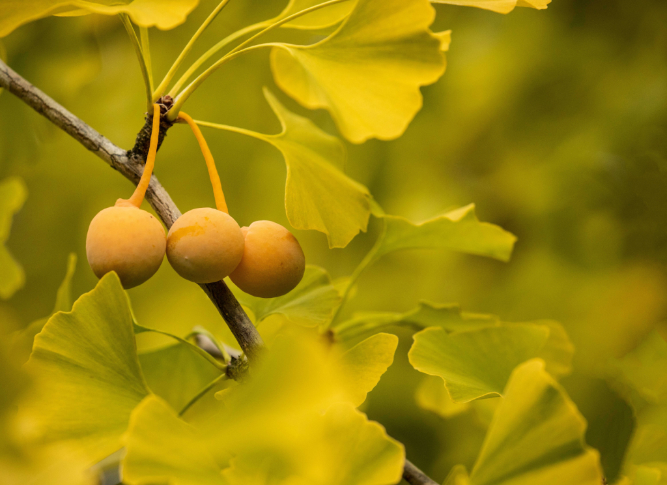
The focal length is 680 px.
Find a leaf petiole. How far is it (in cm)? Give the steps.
Position in the image: (139, 57)
Edge pixels: (126, 13), (151, 108)
Size in the image = sqrt((151 - 126)^2 + (108 - 13)^2) = 98 px
True size: about 3.4 cm
Depth = focal length * true size / size in the image = 680 * 3.4 / 98 = 23.6 cm
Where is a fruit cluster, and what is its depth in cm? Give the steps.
Position in the image: (192, 240)
Edge pixels: (92, 220), (304, 262)
Size in the image = sqrt((304 - 92)^2 + (262 - 220)^2) = 216 px
True size: about 6.7 cm
Depth = focal length * true size / size in the image = 680 * 6.7 / 216 = 21.1 cm
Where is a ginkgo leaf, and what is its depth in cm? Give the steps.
Position in the image: (87, 372)
Edge pixels: (75, 446), (107, 274)
Size in the image = sqrt((107 - 75)^2 + (446 - 274)^2) = 175 px
True size: about 5.2 cm
Depth = focal length * true size / size in the image = 680 * 5.2 / 175 = 20.2 cm
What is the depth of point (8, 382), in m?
0.172
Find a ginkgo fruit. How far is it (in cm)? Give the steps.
Position in the image: (128, 232)
Edge pixels: (122, 285), (159, 107)
Size in the image = sqrt((159 - 122)^2 + (285 - 107)^2) = 182 px
True size: about 5.6 cm
Depth = focal length * true size / size in the image = 680 * 5.6 / 182 = 20.9 cm
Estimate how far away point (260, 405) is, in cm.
17.2
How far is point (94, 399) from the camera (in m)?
0.203
